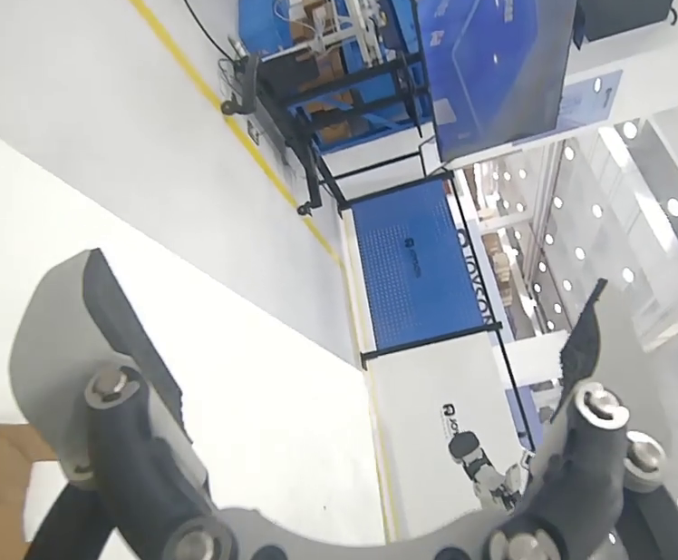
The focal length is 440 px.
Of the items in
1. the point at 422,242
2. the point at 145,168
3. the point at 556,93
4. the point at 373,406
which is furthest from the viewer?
the point at 422,242

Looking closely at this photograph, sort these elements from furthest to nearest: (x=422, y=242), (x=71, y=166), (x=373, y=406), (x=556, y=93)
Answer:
(x=422, y=242) > (x=373, y=406) > (x=556, y=93) > (x=71, y=166)

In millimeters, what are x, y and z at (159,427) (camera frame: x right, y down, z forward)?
(-32, 27, 81)

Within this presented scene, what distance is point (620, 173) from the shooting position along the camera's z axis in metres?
5.31

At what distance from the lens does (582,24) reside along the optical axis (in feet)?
9.71

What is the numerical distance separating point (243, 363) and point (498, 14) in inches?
87.57

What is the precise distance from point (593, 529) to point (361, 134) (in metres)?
3.57

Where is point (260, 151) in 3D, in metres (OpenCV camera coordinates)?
(-0.460, -0.755, 2.546)

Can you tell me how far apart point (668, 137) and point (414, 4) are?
450.9 cm

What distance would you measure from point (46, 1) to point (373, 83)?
1987 mm

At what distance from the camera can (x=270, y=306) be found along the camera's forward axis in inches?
84.85

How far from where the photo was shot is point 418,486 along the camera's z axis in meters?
3.20

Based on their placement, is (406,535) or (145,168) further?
(406,535)

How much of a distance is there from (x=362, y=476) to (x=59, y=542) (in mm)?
871

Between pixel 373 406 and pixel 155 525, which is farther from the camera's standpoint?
pixel 373 406

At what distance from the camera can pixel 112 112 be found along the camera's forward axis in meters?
1.35

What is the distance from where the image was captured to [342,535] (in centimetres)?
69.3

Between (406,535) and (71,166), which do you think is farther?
(406,535)

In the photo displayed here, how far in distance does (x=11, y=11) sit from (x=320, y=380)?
3.895ft

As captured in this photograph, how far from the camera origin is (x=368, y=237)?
13.529 feet

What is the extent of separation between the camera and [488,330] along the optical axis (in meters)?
3.42

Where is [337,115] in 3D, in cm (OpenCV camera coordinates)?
(-1.0, -110.6, 288.6)

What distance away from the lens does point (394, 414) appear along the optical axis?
11.320 feet
